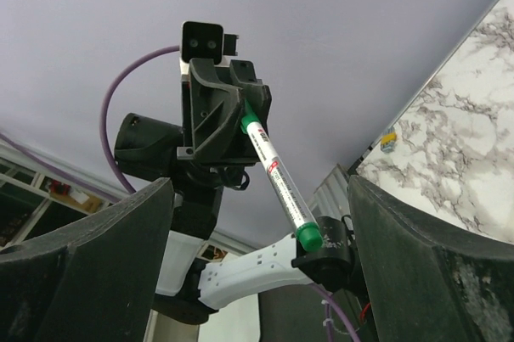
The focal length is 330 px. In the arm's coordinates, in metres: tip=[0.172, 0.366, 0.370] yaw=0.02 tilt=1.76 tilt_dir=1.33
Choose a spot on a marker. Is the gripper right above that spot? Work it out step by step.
Marker: pixel (297, 210)
Spot straight below the gripper: (285, 198)
Error right in the picture: about 0.004 m
Error up in the picture: about -0.009 m
Picture right, in the arm's axes = (cos(yaw), sin(yaw)) = (cos(0.02), sin(0.02)) = (1.000, 0.020)
Picture up, in the arm's axes = (-sin(yaw), cos(yaw)) = (-0.020, 1.000)
Move = error right * picture right + error up * picture up = 0.004 * (1.000, 0.020) + (-0.009) * (-0.020, 1.000) = (0.004, -0.009) m
New position = tip + move = (0.172, 0.366) + (0.004, -0.009) = (0.176, 0.357) m
Length of the move = sqrt(0.004^2 + (-0.009)^2) = 0.010 m
Lined up (within 0.02 m)? 0.010 < 0.02, so yes
